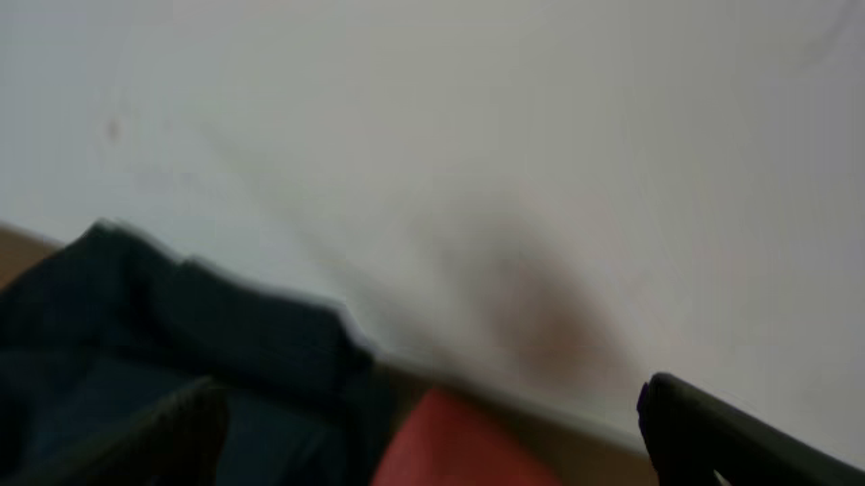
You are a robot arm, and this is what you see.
Query: gripper has to go right for the black garment near (125, 323)?
Result: No.
Query: How much farther forward along the gripper's axis is the black garment near (125, 323) than the fingertips?
Result: 17.3 centimeters.
